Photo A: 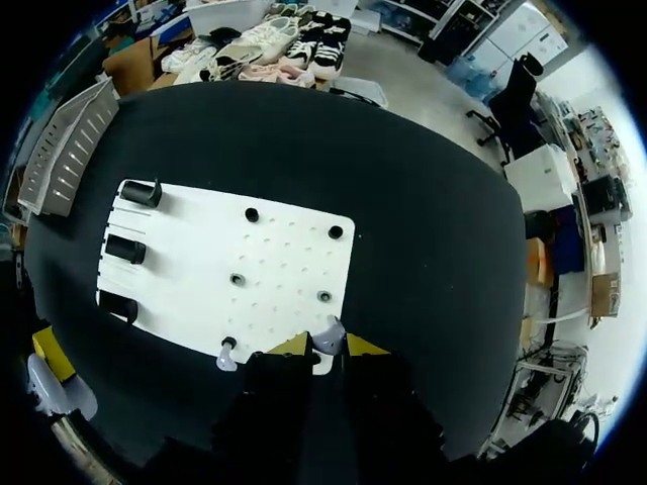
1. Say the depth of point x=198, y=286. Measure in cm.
17.4 cm
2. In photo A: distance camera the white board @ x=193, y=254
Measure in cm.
17.7 cm
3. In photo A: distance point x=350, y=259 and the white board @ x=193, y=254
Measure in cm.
15.6 cm
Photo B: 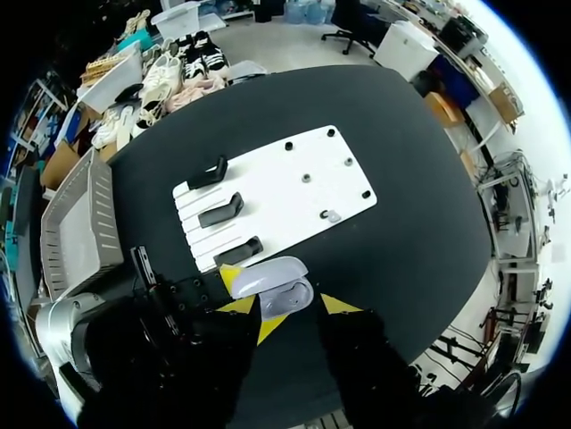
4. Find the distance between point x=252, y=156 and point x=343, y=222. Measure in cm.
17.4 cm
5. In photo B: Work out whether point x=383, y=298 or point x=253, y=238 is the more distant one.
point x=383, y=298
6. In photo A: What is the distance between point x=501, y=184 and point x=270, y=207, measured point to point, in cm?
41.8 cm
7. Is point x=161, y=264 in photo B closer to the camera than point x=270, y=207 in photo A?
no
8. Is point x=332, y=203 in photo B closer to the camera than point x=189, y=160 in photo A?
no
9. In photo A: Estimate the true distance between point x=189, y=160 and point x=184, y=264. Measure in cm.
12.3 cm
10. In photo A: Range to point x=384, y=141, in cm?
24.5 cm
